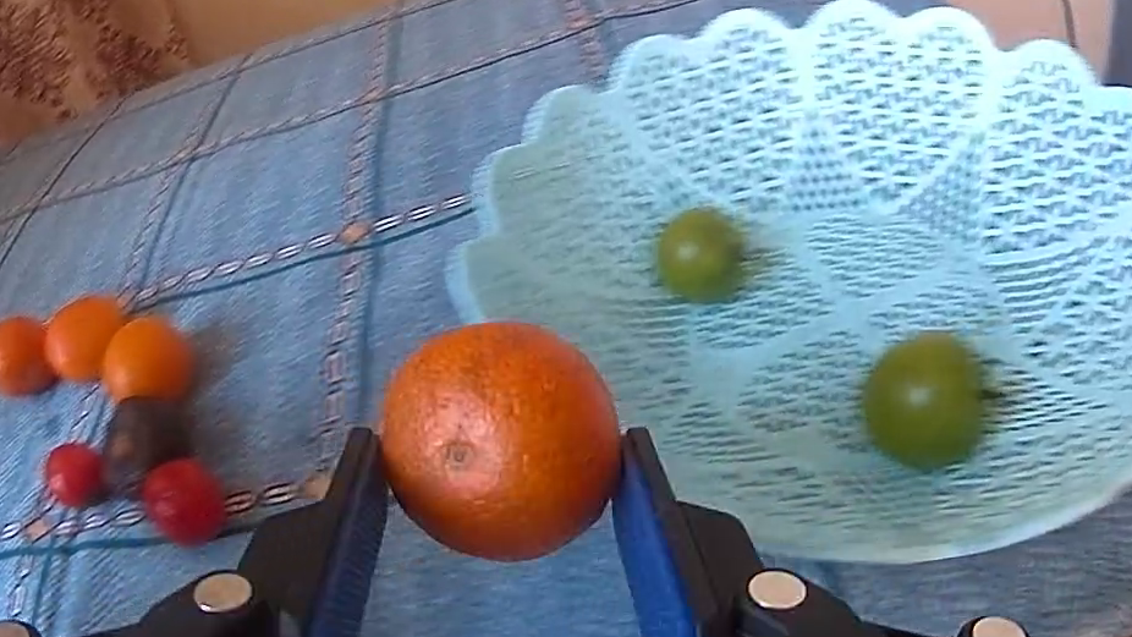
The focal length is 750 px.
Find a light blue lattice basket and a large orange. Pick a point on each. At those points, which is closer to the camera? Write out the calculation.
Light blue lattice basket: pixel (912, 176), depth ~ 23.3 cm
Large orange: pixel (498, 430), depth ~ 10.5 cm
Comparison: 10.5 < 23.3
Answer: large orange
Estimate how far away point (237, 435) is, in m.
0.255
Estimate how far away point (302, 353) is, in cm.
27.4
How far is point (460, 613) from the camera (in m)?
0.185
